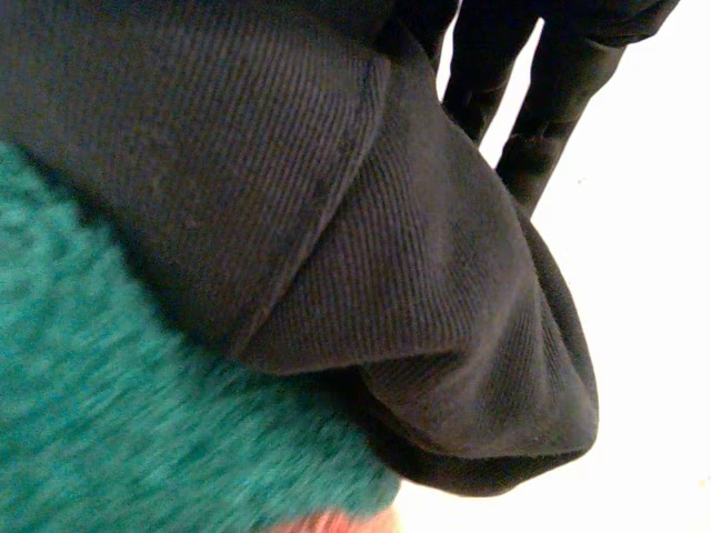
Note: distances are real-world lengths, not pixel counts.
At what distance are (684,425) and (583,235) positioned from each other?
21.0cm

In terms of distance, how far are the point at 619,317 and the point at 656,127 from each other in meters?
0.23

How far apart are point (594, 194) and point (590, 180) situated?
18 mm

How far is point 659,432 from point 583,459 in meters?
0.08

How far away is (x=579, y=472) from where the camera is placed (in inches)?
16.68

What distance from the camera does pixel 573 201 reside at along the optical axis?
1.595 ft

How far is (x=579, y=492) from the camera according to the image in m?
0.42

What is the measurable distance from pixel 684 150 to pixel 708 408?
0.911 ft

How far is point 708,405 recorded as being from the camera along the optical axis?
1.406ft

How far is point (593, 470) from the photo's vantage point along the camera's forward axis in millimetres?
424

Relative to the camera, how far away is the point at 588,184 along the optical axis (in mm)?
489

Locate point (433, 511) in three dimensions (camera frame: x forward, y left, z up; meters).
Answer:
(0.426, -0.080, -0.244)

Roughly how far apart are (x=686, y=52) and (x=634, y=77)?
0.222 ft

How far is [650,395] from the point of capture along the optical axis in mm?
435

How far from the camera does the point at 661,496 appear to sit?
0.41 meters

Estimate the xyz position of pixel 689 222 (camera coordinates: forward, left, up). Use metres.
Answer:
(0.470, -0.366, 0.044)

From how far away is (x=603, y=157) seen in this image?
49.5 cm

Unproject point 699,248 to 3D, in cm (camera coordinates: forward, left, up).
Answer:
(46.3, -37.2, 1.6)
